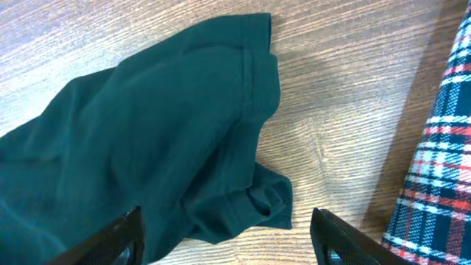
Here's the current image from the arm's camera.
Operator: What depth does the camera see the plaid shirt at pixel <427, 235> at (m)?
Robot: The estimated depth of the plaid shirt at pixel <427, 235> from the camera is 0.130 m.
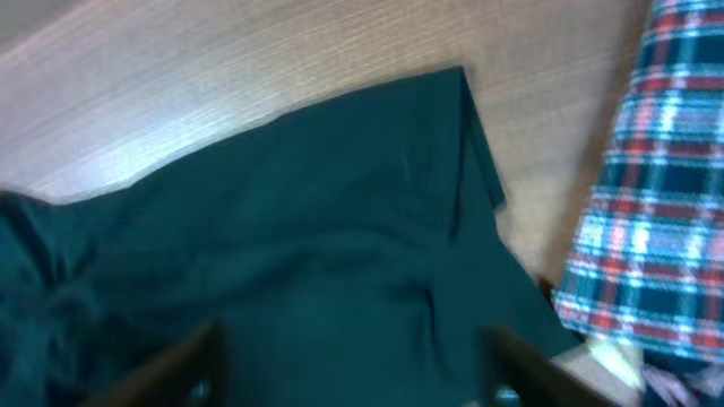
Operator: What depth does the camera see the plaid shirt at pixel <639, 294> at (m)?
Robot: The estimated depth of the plaid shirt at pixel <639, 294> from the camera is 0.219 m.
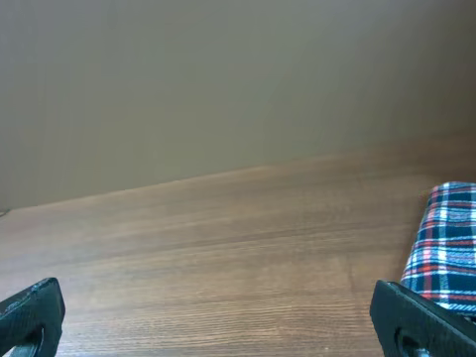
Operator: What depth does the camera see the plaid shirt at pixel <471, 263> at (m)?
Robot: The estimated depth of the plaid shirt at pixel <471, 263> from the camera is 0.272 m.
